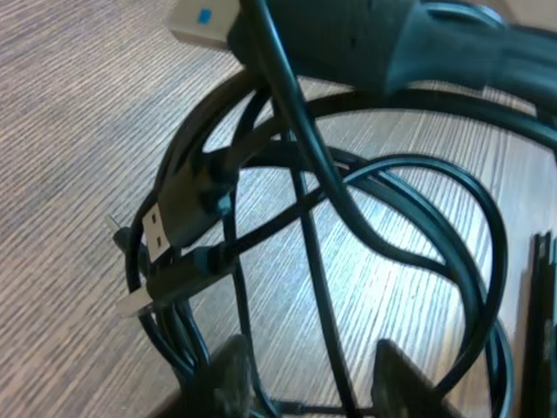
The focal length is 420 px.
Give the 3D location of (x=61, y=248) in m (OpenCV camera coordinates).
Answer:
(-0.096, 0.018, 0.193)

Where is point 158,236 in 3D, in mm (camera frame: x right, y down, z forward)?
(-31, 7, 112)

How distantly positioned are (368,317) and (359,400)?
54 mm

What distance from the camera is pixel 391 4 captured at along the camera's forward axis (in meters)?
0.059

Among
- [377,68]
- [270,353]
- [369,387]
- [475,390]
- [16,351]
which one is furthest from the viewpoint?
[475,390]

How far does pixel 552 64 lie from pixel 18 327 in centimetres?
20.0

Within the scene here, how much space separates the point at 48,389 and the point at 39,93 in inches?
5.22

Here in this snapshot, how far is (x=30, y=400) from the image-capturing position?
17.2 cm

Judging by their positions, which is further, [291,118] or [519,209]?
[519,209]

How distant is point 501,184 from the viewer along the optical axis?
0.464 meters

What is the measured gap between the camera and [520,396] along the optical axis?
1.217 feet

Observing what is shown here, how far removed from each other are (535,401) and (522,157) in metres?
0.307

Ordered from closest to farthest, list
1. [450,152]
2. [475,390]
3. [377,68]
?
1. [377,68]
2. [475,390]
3. [450,152]

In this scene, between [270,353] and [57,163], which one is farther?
[270,353]

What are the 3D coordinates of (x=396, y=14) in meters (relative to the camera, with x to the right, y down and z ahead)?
(0.017, -0.028, 0.059)

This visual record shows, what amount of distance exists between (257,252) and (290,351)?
2.40 inches

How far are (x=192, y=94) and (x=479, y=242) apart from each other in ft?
1.008

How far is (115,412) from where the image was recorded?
187 mm

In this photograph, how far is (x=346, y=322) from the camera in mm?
274

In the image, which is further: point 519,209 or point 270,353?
point 519,209

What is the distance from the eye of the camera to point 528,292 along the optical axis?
17.09 inches

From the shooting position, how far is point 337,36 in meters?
0.064

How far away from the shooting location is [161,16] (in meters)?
0.258
